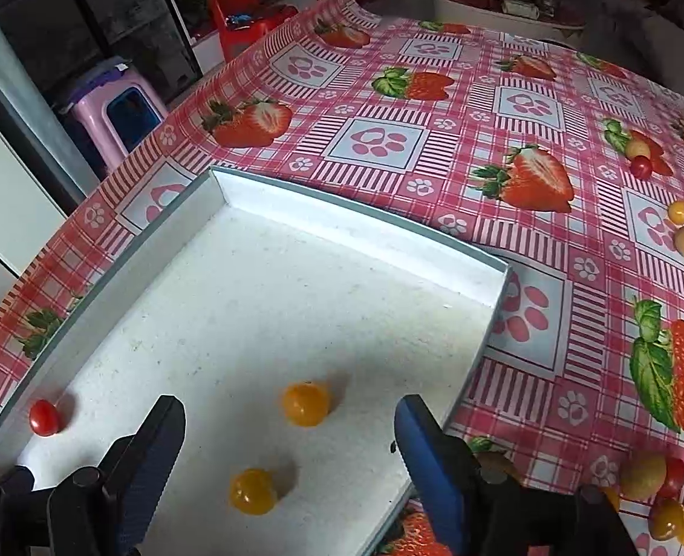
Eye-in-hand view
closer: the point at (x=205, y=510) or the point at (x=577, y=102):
point at (x=205, y=510)
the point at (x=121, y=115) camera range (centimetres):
109.0
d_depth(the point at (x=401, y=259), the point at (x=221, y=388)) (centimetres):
2.8
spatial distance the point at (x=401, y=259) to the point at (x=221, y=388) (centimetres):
12.2
